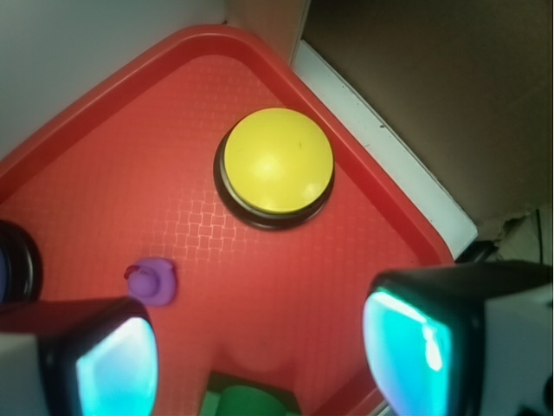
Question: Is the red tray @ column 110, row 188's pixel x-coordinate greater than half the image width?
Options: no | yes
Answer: no

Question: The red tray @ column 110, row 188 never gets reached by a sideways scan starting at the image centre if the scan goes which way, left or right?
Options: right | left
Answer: right

